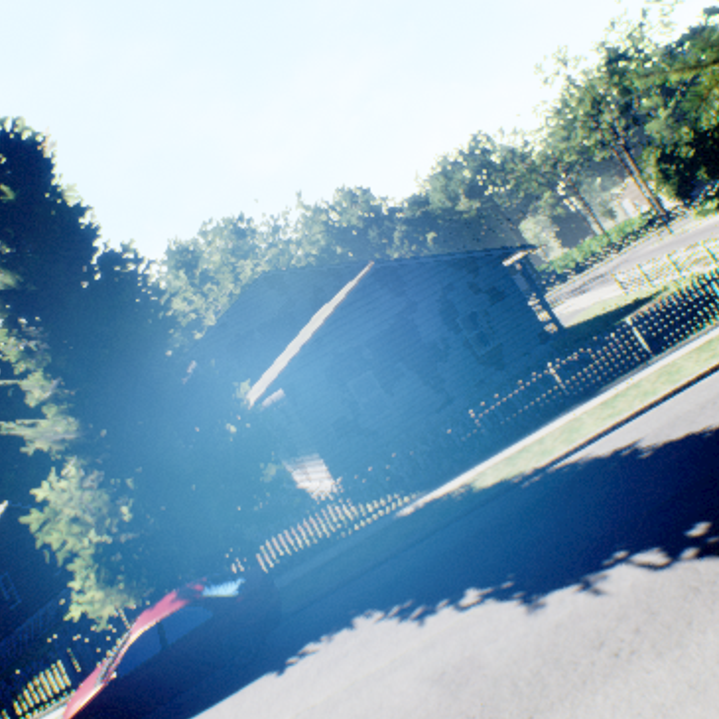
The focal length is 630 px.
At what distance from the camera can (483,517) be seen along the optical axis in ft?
44.9

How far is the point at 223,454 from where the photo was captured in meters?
16.3

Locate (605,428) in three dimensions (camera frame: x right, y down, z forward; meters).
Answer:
(5.16, 1.40, 14.65)

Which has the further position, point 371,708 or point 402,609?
point 402,609

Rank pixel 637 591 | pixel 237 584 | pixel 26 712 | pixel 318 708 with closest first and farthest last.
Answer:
pixel 637 591, pixel 318 708, pixel 237 584, pixel 26 712

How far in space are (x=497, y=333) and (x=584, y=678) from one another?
17700 millimetres

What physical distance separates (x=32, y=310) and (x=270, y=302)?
53.3 feet

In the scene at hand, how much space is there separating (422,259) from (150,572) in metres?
13.9

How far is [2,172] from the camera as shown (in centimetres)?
1660

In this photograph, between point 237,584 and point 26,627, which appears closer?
point 237,584

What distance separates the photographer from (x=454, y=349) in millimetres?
23463

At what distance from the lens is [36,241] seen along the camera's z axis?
51.2ft

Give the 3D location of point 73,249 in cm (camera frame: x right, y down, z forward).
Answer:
(-824, -317, 1693)

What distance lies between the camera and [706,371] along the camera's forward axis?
14.8 metres

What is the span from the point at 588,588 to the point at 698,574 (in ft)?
4.56

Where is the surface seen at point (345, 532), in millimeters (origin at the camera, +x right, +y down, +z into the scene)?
(-515, 4629, 17710)

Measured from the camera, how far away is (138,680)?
480 inches

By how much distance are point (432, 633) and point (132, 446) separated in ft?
32.1

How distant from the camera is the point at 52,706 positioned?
16.8m

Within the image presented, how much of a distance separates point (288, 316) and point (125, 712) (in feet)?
71.7

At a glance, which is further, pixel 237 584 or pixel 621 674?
pixel 237 584

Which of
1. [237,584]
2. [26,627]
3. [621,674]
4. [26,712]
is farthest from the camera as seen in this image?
[26,627]

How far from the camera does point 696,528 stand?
9.01 metres
